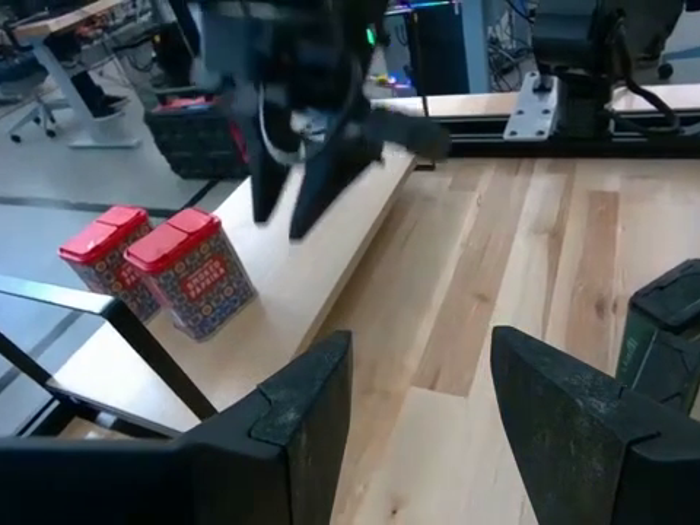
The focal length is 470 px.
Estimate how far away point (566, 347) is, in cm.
35.0
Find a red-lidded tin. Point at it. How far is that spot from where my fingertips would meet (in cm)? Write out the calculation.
Where the fingertips would meet: at (417, 349), depth ≈ 11.0 cm
Red-lidded tin: at (184, 257), depth ≈ 33.6 cm
Ahead = object depth - fingertip depth = 33.6 - 11.0 = 22.6 cm
Right of the fingertips ≈ -14.5 cm
Down from the fingertips ≈ -2.6 cm
Distance = sqrt(ahead^2 + right^2 + down^2) = sqrt(22.6^2 + (-14.5)^2 + (-2.6)^2) = 27.0 cm
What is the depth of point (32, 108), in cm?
394.3
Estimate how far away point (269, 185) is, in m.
0.32
